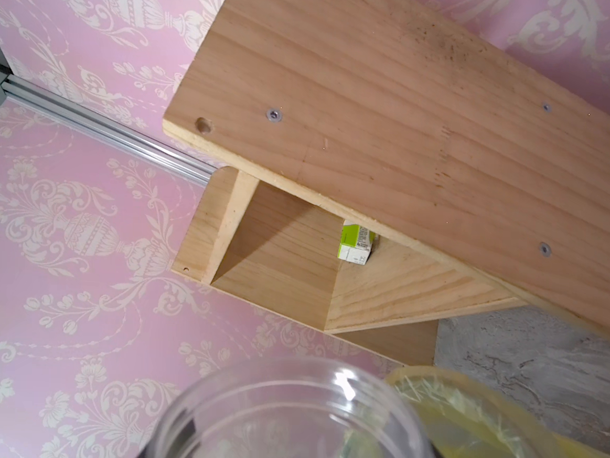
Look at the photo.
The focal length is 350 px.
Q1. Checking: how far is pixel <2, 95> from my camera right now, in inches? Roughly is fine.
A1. From the viewpoint of this photo, pixel <2, 95> is 28 in away.

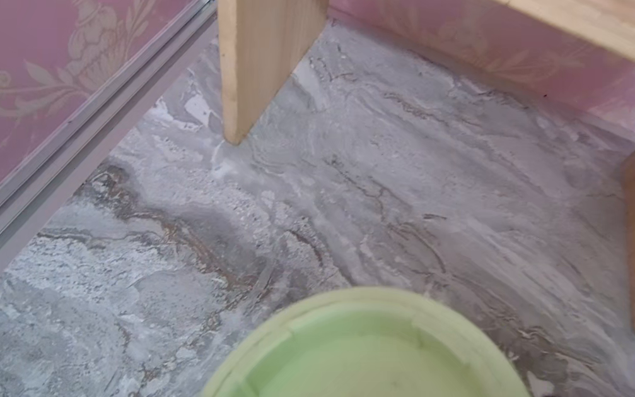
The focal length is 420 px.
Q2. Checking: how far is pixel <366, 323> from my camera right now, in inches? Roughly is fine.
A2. From the viewpoint of this photo, pixel <366, 323> is 4 in away.

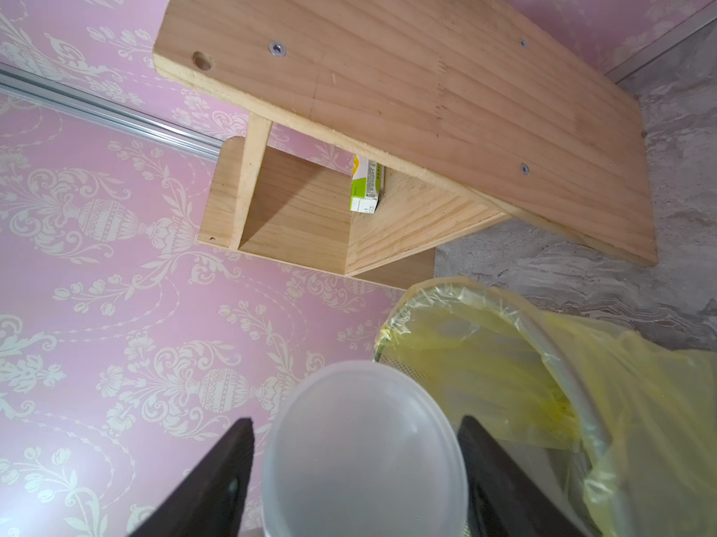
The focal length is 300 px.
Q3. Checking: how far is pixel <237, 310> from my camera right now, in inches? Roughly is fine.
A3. From the viewpoint of this photo, pixel <237, 310> is 26 in away.

